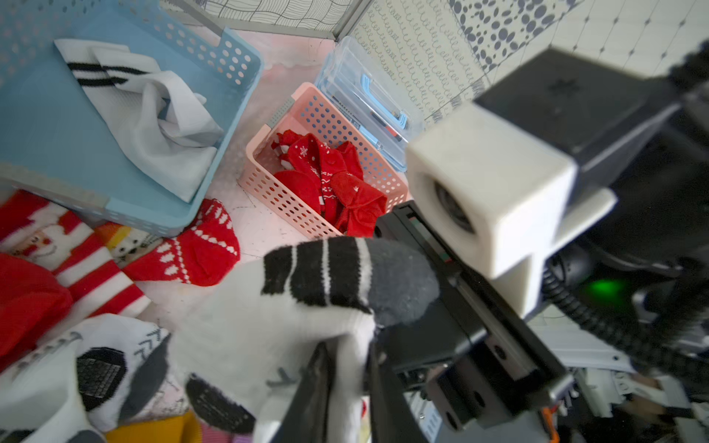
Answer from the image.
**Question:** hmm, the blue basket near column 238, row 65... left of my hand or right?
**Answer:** left

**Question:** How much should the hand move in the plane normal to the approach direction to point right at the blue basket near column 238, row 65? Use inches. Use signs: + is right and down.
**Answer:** [-7.0, -4.3]

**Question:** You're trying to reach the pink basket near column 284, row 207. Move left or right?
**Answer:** left

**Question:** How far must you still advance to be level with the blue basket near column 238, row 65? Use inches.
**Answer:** 15.6

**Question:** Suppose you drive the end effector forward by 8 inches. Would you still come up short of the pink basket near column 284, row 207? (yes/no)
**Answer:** yes

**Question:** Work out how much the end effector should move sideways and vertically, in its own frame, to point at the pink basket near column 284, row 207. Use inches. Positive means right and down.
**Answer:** [-4.0, 3.0]

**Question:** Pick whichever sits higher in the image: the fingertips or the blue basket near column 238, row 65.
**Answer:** the blue basket near column 238, row 65

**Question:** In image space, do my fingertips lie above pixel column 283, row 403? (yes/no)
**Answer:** yes

